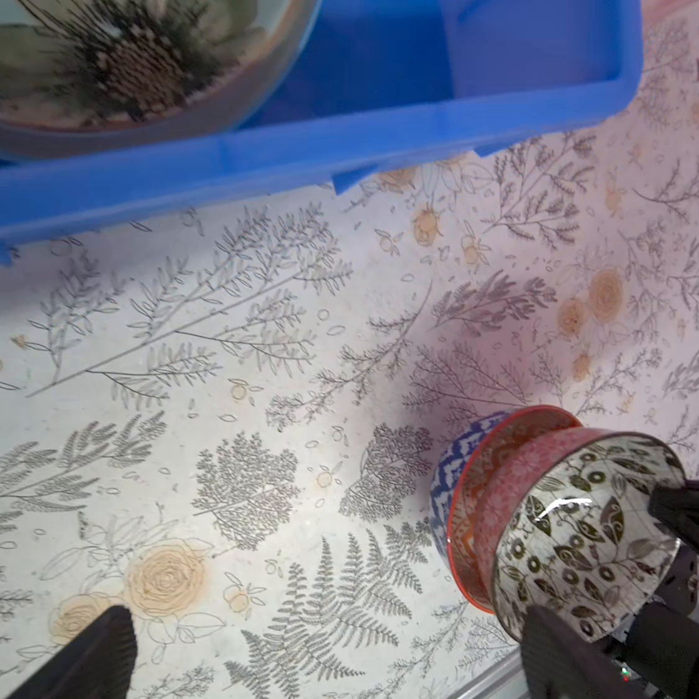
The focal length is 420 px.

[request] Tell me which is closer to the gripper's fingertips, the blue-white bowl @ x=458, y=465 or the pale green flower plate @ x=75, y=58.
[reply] the blue-white bowl
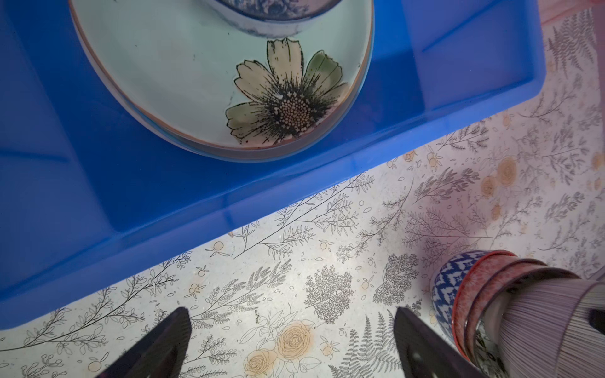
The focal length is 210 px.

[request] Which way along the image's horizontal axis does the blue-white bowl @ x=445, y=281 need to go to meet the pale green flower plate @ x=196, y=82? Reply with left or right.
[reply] left
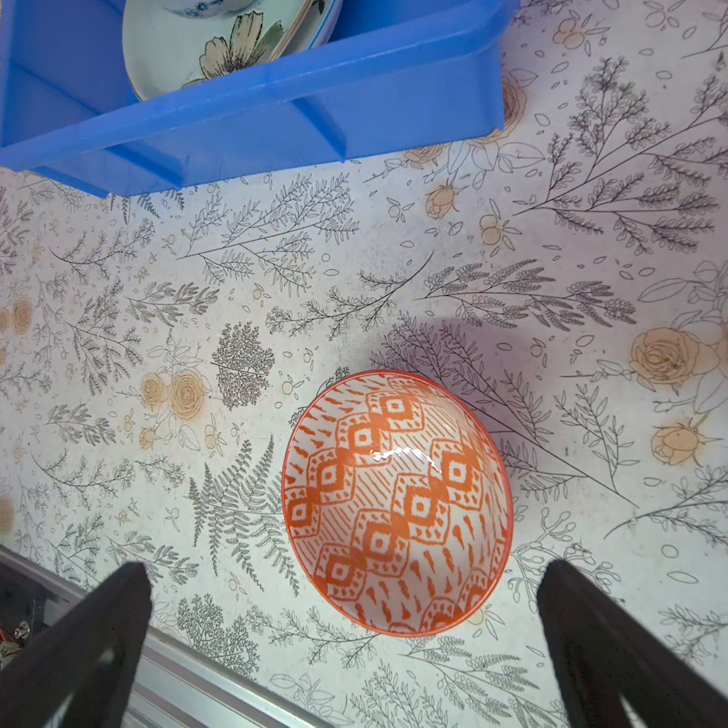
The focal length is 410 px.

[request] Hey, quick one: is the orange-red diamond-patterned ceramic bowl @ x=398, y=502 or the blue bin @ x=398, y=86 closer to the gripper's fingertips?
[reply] the orange-red diamond-patterned ceramic bowl
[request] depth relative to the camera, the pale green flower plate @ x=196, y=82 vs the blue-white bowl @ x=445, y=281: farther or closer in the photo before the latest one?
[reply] closer
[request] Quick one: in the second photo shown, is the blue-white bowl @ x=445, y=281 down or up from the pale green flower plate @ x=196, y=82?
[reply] down
